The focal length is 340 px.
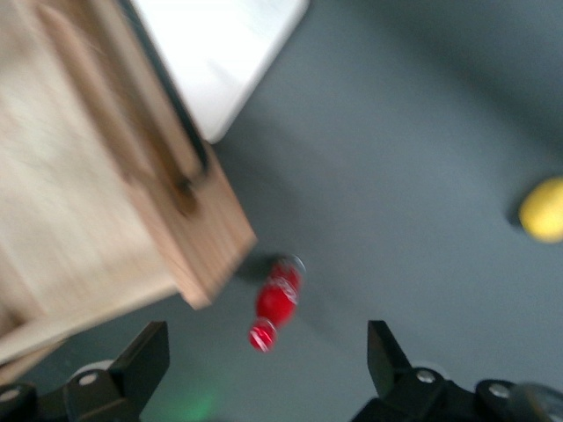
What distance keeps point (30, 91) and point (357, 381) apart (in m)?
0.624

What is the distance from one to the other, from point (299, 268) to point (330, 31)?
13.68 inches

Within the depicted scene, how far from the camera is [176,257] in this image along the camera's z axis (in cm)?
23.7

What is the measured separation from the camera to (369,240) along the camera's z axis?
0.522 metres

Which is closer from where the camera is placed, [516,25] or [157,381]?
[157,381]

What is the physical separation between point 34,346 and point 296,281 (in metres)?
0.309

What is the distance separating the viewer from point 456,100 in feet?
1.477

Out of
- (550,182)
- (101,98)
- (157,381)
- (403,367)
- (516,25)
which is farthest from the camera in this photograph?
(550,182)

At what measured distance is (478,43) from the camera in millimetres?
429

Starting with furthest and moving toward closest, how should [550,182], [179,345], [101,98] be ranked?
[179,345] → [550,182] → [101,98]

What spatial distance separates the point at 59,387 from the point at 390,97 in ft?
2.870

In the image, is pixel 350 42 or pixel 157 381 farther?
pixel 350 42

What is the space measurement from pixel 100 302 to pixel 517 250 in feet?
1.767

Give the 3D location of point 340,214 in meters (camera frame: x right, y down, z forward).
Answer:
(0.085, 0.005, 0.519)

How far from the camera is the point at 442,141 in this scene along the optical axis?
467 millimetres

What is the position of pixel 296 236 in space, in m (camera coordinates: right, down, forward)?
(0.017, 0.039, 0.540)

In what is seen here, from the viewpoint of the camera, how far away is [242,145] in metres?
0.515

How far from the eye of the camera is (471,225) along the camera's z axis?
49.1 centimetres

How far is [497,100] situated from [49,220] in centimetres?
56.3

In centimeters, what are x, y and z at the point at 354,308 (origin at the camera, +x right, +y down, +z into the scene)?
(11.3, 15.9, 55.7)

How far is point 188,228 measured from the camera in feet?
0.845

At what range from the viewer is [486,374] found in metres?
0.551

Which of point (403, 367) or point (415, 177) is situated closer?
point (403, 367)
